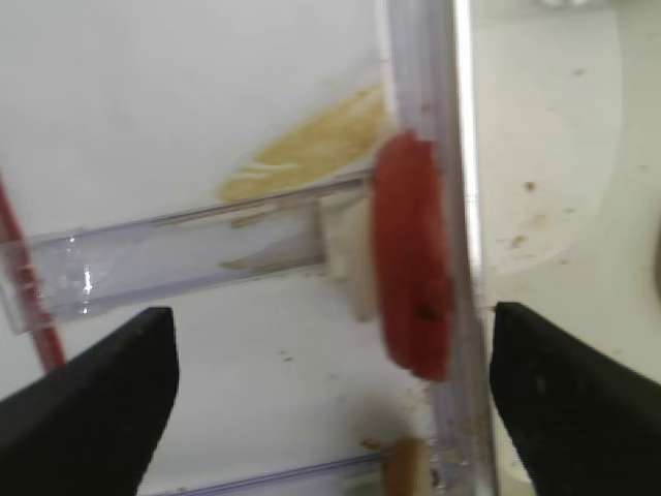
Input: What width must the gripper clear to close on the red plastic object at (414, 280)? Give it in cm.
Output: Approx. 2.3 cm
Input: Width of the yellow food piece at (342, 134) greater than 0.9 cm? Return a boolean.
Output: True
